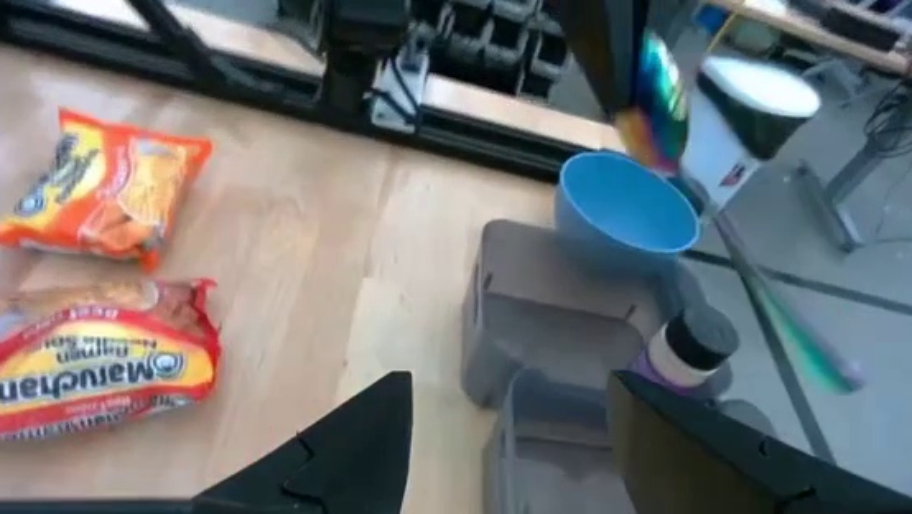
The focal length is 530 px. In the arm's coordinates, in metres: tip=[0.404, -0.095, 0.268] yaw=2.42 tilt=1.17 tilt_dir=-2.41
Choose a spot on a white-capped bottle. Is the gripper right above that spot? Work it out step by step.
White-capped bottle: at (692, 346)
Spot straight below the gripper: below the picture
Error right in the picture ≈ 0.193 m
Error up in the picture ≈ 0.171 m
Picture right, in the arm's axes = (cos(yaw), sin(yaw)) = (cos(2.42), sin(2.42)) = (-0.751, 0.661)
Picture up, in the arm's axes = (-sin(yaw), cos(yaw)) = (-0.661, -0.751)
Move = error right * picture right + error up * picture up = 0.193 * (-0.751, 0.661) + 0.171 * (-0.661, -0.751) = (-0.258, -0.001) m
Target = tip + move = (0.404, -0.095) + (-0.258, -0.001) = (0.146, -0.096) m
Distance to move = sqrt((-0.258)^2 + (-0.001)^2) = 0.258 m
Lined up (within 0.02 m)? 0.258 >= 0.02, so no
